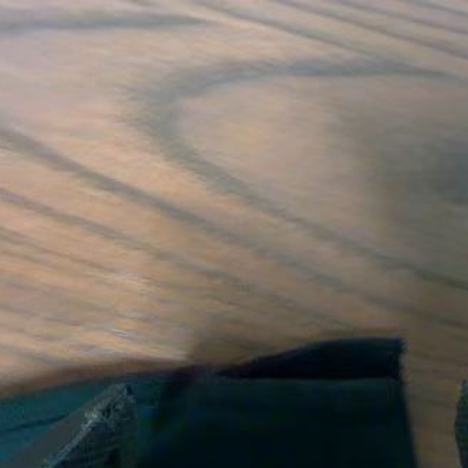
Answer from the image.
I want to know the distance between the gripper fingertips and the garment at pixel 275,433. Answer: About 2 centimetres
